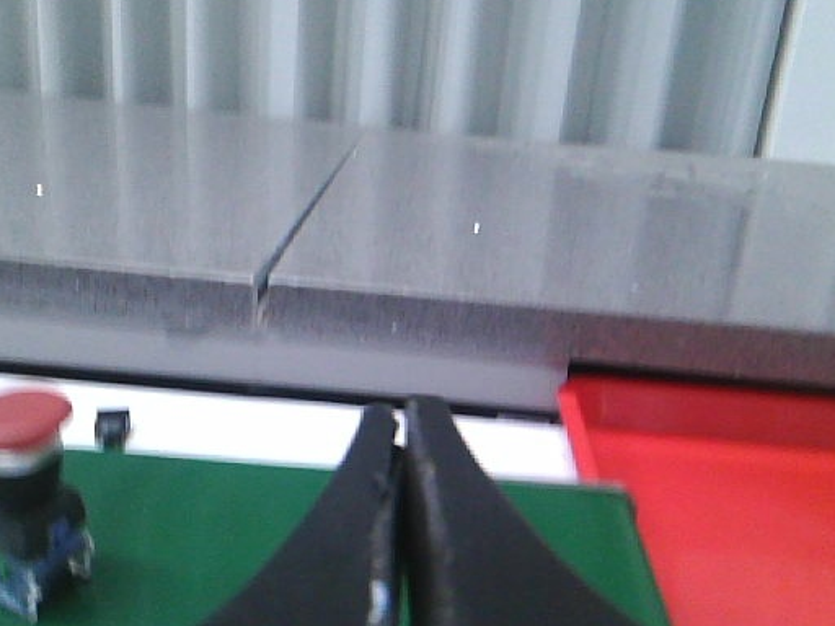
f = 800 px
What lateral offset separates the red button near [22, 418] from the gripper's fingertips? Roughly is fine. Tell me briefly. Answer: About 14 cm to the left, I think.
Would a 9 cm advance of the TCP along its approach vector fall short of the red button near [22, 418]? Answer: Yes
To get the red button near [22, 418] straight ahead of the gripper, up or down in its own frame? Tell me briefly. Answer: The gripper should go down.
